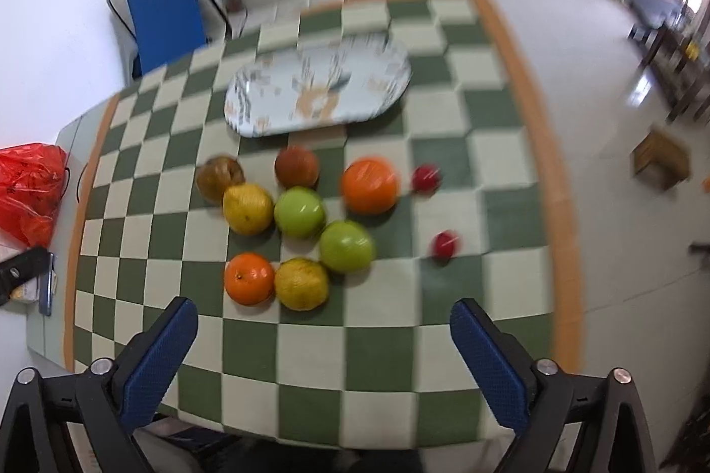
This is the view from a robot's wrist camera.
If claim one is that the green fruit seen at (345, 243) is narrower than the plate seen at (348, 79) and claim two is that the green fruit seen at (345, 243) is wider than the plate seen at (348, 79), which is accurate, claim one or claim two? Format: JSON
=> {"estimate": "claim one"}
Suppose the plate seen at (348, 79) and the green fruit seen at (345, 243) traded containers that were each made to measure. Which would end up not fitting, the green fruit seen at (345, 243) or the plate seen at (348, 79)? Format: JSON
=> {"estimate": "the plate"}
